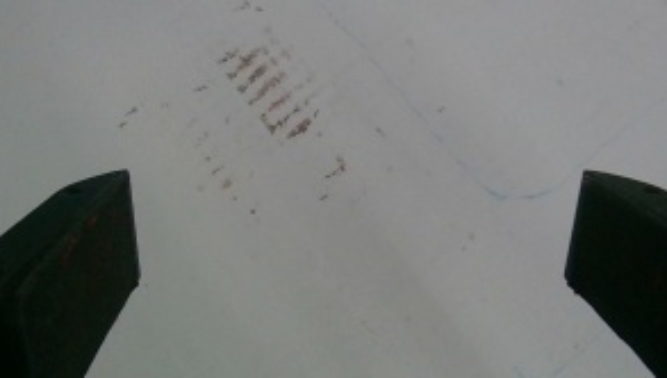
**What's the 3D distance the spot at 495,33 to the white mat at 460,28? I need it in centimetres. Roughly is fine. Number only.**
2

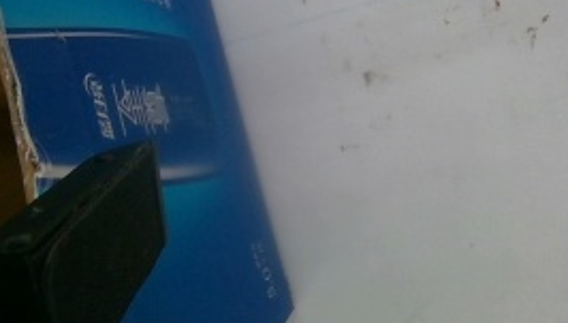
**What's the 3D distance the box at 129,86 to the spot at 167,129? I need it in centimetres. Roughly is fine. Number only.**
3

